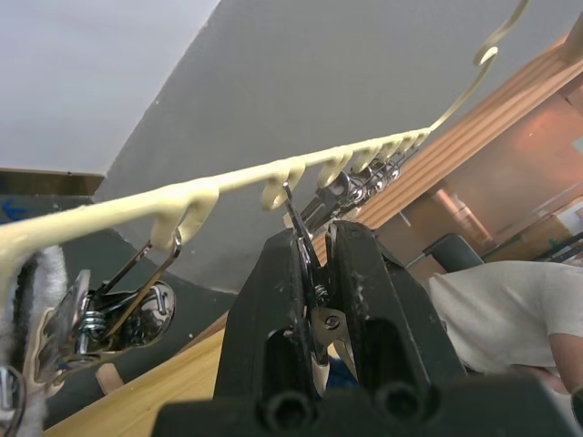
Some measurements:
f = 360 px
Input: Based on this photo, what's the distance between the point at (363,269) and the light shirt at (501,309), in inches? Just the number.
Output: 39.5
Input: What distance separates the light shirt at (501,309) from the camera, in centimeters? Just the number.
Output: 90.1
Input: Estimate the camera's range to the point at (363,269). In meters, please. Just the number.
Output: 0.073
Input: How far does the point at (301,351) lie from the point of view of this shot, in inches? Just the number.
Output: 2.5
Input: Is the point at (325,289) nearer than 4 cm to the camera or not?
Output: No
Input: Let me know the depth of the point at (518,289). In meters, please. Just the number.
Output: 0.886
